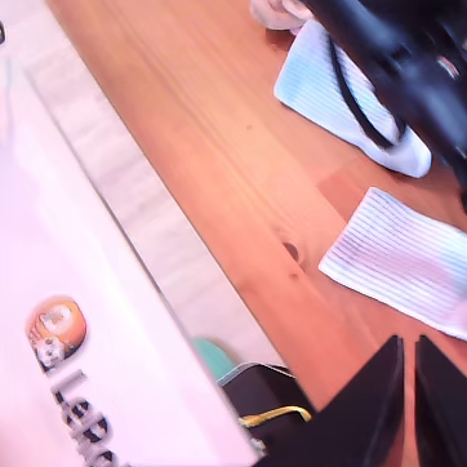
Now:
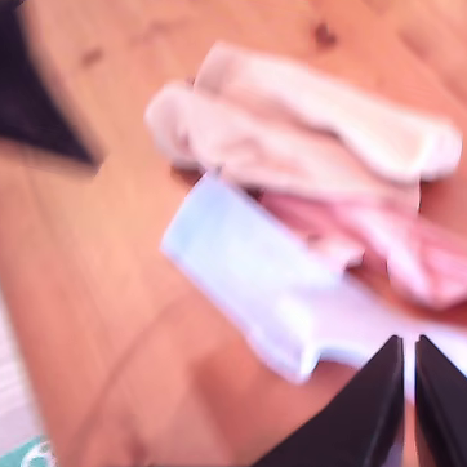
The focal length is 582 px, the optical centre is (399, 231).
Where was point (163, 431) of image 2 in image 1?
[310, 230]
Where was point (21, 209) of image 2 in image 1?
[144, 85]
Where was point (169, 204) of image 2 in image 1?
[271, 65]
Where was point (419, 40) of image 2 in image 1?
out of view
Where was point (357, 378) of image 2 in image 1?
on the gripper
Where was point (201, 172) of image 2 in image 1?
[293, 36]
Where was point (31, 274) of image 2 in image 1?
[168, 132]
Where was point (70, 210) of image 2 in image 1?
[187, 80]
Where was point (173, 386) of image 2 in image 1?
[310, 198]
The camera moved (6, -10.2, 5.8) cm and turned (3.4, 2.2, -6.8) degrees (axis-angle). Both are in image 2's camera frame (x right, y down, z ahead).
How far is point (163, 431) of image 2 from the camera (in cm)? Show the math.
Same point in image 1: (310, 230)
Lens distortion: small
Without the rotation = (310, 230) rotated by (-3.4, -2.2, 6.8) degrees = (286, 253)
Parallax in y = 253 - 431 = -178 px
Pixels from centre = 253 - 231 = 22 px
Depth = (focal length * move down - pixels from centre * move ahead) / parallax = (582 * (-10.2) - 22 * 5.8) / (-178) = (-5936.4 - 127.6) / (-178) = -6064 / (-178) = 34.1 cm
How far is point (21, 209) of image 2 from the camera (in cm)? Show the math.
Same point in image 1: (144, 85)
Lens distortion: small
Without the rotation = (144, 85) rotated by (-3.4, -2.2, 6.8) degrees = (138, 89)
Parallax in y = 89 - 209 = -120 px
Pixels from centre = 89 - 231 = -142 px
Depth = (focal length * move down - pixels from centre * move ahead) / parallax = (582 * (-10.2) - (-142) * 5.8) / (-120) = (-5936.4 - (-823.6)) / (-120) = -5112.8 / (-120) = 42.6 cm
